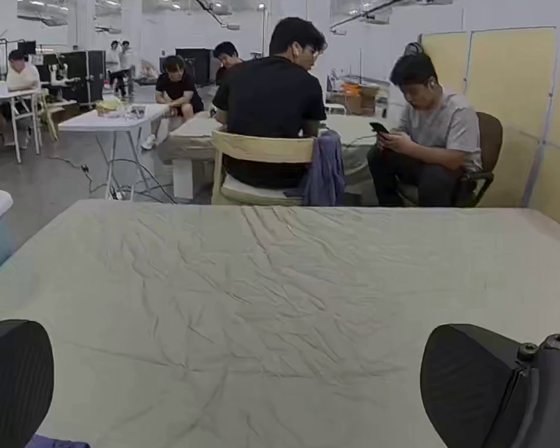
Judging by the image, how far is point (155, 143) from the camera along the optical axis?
3629 mm

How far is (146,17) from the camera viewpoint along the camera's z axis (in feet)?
21.31

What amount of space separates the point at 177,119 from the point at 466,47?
2.93 meters

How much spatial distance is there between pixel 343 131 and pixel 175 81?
1.99 m

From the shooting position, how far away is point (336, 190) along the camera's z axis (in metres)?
1.32

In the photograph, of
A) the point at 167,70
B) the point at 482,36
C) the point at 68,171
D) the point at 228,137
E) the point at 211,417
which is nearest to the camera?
the point at 211,417

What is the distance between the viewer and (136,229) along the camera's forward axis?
97.8 cm

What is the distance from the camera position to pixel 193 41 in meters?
6.88

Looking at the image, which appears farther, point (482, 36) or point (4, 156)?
point (4, 156)

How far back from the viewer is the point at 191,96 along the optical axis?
325.7 centimetres

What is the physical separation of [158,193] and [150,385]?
2085 mm

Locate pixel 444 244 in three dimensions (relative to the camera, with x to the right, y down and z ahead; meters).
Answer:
(0.529, 0.084, 1.011)

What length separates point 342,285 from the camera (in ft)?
2.70

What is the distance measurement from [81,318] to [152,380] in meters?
0.23

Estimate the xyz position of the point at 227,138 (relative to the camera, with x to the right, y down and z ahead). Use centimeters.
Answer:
(-20.1, -33.1, 125.0)

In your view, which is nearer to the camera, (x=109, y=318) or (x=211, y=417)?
(x=211, y=417)

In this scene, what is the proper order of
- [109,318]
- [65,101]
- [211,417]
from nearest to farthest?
[211,417] < [109,318] < [65,101]

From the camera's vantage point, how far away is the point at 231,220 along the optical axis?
1.09m

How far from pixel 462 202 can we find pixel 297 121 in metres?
1.01

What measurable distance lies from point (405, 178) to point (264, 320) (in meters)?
1.25

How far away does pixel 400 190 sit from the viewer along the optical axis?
178.0cm

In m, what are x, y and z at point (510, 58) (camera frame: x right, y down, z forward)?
(1.580, -0.992, 1.707)

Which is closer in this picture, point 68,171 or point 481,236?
point 481,236
